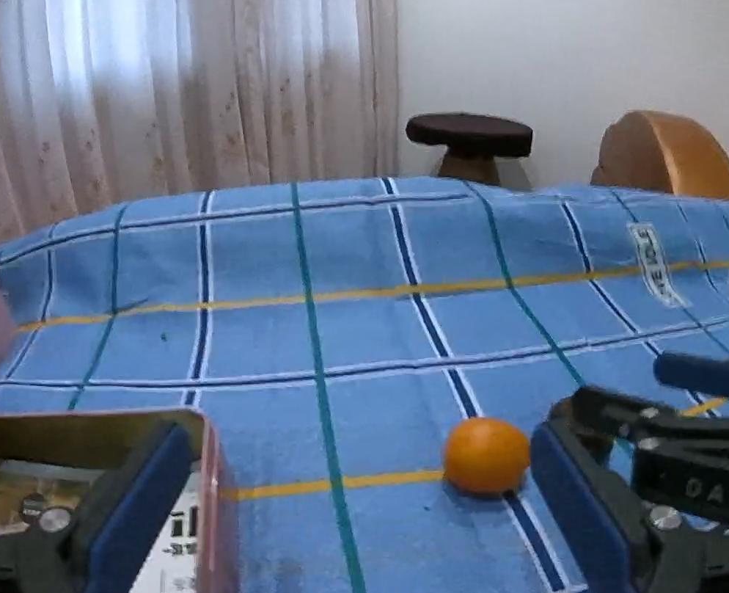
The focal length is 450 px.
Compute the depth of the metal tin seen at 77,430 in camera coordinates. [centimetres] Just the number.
17.5
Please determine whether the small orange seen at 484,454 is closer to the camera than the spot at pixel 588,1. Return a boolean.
True
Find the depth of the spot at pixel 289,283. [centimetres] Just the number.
33.3
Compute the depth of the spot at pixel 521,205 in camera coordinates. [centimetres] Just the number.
35.8
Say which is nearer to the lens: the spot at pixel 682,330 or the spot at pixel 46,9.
spot at pixel 682,330
